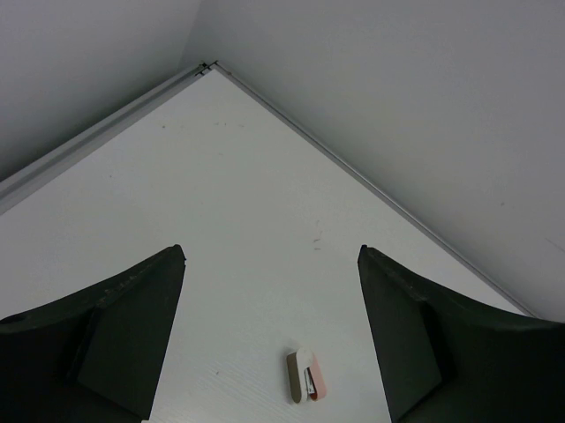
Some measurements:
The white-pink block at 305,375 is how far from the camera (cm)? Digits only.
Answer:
43.8
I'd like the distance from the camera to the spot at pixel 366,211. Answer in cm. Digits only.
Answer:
71.3
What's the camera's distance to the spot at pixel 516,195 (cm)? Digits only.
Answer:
72.4
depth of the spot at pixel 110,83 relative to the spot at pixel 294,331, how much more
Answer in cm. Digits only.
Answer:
13.3
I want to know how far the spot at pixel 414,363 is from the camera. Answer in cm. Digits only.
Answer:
8.9
